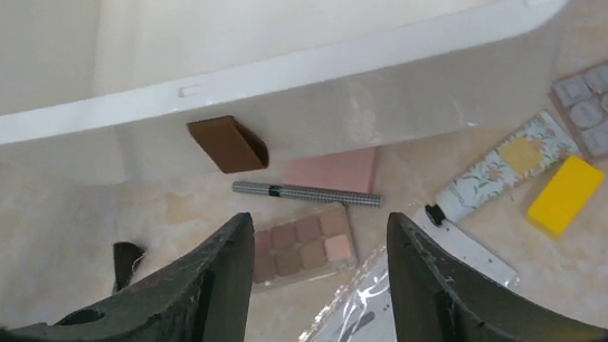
i need the depth for the yellow block at pixel [568, 191]
[inches]
12.3 inches.
gripper has to go left to reach the yellow block at pixel [568, 191]?
No.
